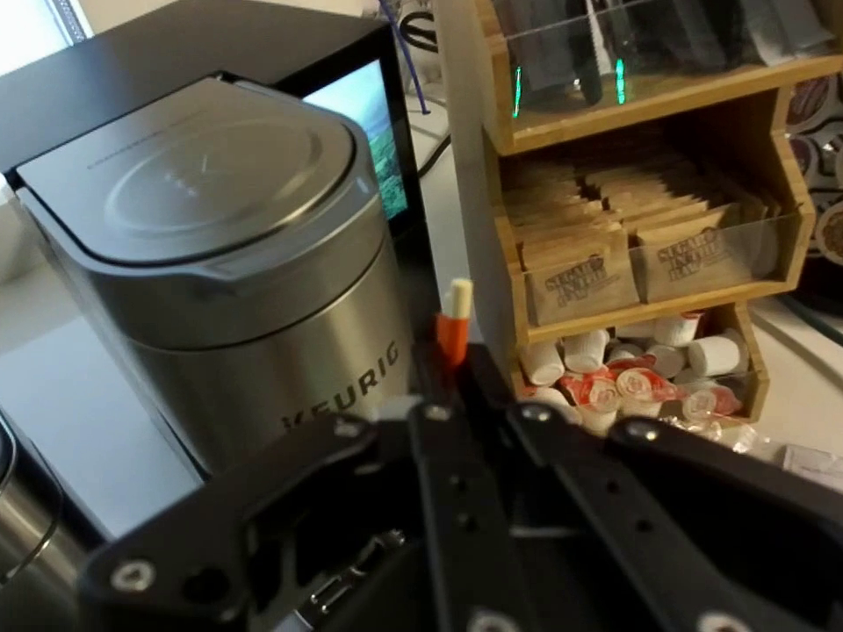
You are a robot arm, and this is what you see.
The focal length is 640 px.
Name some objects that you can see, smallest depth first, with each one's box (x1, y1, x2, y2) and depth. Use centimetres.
1. silver Keurig coffee maker: [17, 78, 412, 473]; 20.3 cm
2. wooden organizer shelf: [485, 89, 814, 346]; 38.5 cm
3. brown sugar packet: [636, 205, 753, 302]; 39.1 cm
4. brown sugar packet: [522, 227, 638, 326]; 39.3 cm
5. coffee pod: [688, 334, 747, 377]; 45.9 cm
6. coffee pod: [787, 75, 839, 133]; 46.0 cm
7. wooden organizer shelf: [511, 303, 770, 427]; 46.0 cm
8. coffee pod: [682, 385, 742, 422]; 47.0 cm
9. coffee pod: [653, 312, 702, 348]; 48.0 cm
10. coffee pod: [646, 344, 688, 378]; 48.8 cm
11. coffee pod: [521, 342, 565, 386]; 49.5 cm
12. coffee pod: [563, 329, 609, 374]; 49.7 cm
13. coffee pod: [615, 320, 655, 340]; 50.1 cm
14. coffee pod: [608, 343, 644, 363]; 51.0 cm

